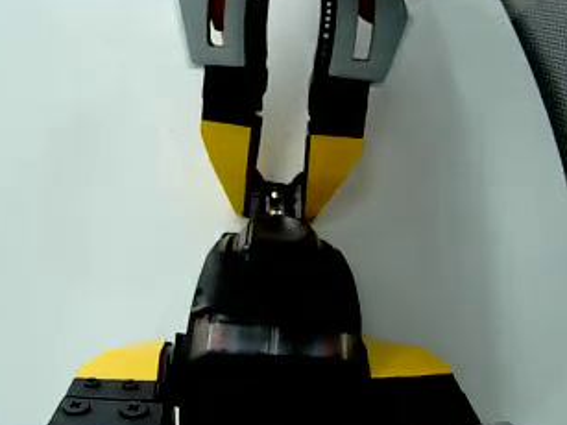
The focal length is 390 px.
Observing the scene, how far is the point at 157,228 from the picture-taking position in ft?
0.590

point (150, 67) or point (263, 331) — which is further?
point (150, 67)

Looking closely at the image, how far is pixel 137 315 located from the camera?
0.166 m

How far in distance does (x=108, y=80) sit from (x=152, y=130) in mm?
50

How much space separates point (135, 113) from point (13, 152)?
3.19 inches

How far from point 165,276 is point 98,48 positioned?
0.153 m

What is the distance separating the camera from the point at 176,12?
0.744 feet

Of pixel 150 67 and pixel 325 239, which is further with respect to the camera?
pixel 150 67

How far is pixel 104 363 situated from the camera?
0.304ft

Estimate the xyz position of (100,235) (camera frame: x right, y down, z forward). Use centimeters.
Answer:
(-8.9, 1.4, 17.7)

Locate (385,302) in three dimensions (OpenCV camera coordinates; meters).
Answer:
(0.046, 0.042, 0.173)

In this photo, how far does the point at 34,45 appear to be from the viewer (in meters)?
0.216

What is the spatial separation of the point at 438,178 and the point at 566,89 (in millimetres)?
163

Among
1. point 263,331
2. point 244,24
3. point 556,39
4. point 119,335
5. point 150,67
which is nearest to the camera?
point 263,331

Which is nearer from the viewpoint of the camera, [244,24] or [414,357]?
[414,357]

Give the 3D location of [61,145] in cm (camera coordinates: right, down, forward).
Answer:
(-12.4, -3.4, 19.2)

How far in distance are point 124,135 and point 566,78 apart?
0.316 metres

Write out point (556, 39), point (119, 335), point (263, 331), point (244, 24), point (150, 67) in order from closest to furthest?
point (263, 331) < point (244, 24) < point (119, 335) < point (150, 67) < point (556, 39)

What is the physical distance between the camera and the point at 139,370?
0.091 m

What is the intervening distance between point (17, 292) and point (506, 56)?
33.5 centimetres

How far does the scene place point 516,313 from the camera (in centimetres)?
17.1

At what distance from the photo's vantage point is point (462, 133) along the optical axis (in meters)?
0.204

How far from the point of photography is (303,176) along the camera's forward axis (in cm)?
16.7
